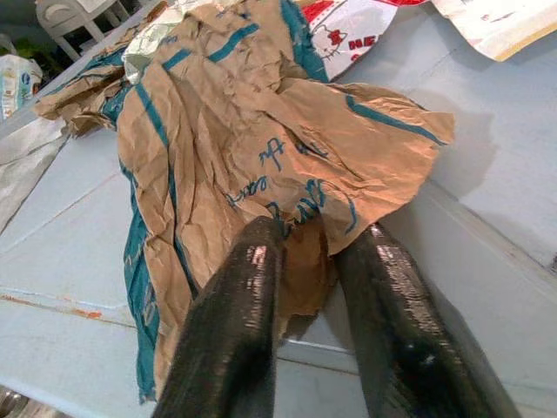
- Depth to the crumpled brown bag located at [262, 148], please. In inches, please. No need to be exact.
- About 5 inches.
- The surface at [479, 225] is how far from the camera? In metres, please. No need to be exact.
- Close to 0.09 metres.
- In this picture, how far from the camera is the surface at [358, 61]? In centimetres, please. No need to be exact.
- Looks like 16 centimetres.
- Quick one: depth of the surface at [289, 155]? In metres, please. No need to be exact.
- It's roughly 0.11 metres from the lens.
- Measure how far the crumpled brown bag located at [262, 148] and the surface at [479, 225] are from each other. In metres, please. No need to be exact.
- Estimated: 0.07 metres.
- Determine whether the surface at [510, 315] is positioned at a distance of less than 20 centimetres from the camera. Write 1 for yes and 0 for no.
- 1
